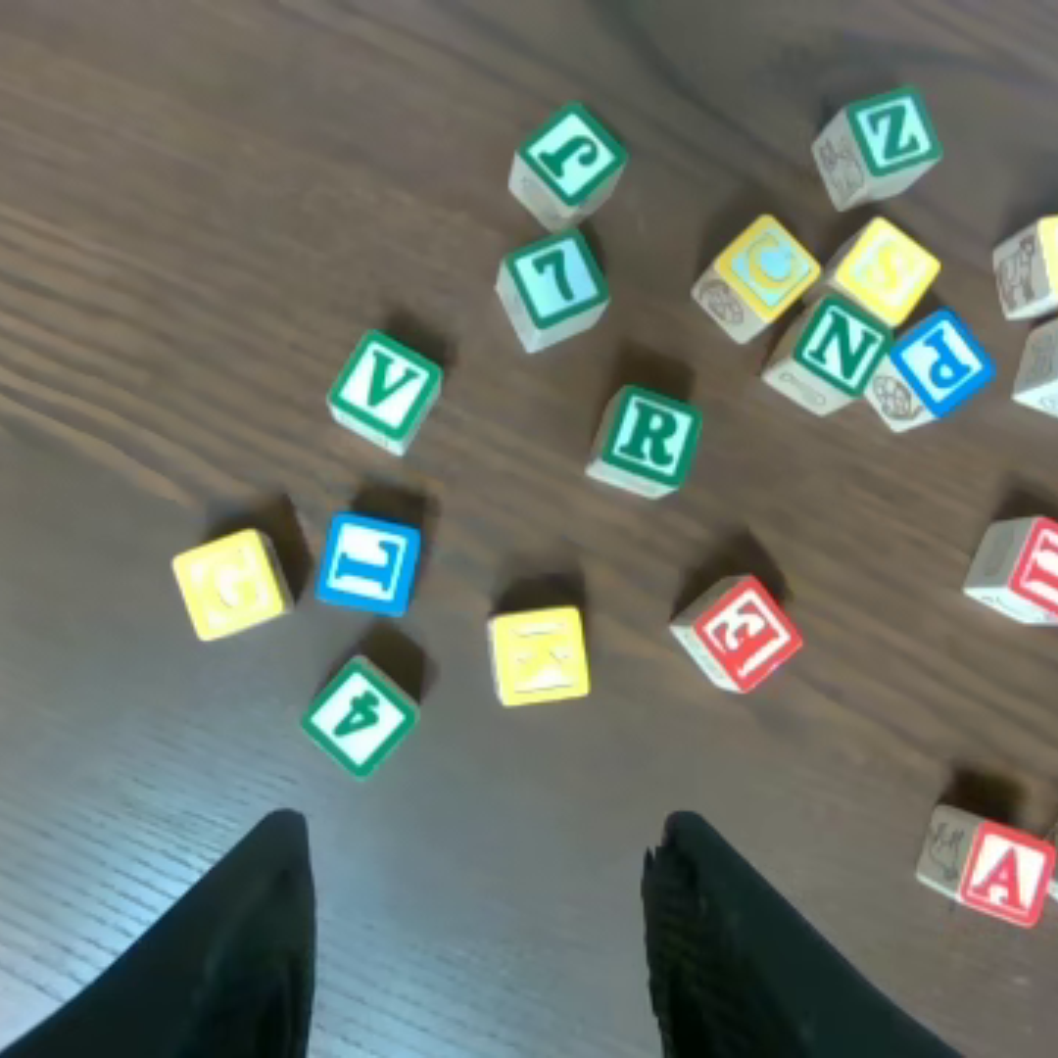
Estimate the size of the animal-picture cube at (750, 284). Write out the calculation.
True size: about 4.0 cm
Opposite edges: (714, 321), (795, 240)
Size in the image = sqrt((795 - 714)^2 + (321 - 240)^2) = 115 px
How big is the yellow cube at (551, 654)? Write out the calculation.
True size: about 3.0 cm
Opposite edges: (495, 662), (582, 650)
Size in the image = sqrt((582 - 495)^2 + (662 - 650)^2) = 88 px
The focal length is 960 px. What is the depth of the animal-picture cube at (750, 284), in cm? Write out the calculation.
Depth = focal length * true size / size in the image = 960 * 4.0 / 115 = 33.4 cm
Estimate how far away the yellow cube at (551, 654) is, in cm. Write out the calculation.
Depth = focal length * true size / size in the image = 960 * 3.0 / 88 = 32.7 cm
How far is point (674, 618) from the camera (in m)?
0.358
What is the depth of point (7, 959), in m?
0.334
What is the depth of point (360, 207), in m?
0.365
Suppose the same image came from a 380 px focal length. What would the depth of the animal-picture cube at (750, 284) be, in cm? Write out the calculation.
Depth = focal length * true size / size in the image = 380 * 4.0 / 115 = 13.2 cm
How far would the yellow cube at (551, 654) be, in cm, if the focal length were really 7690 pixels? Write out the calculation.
Depth = focal length * true size / size in the image = 7690 * 3.0 / 88 = 262.2 cm
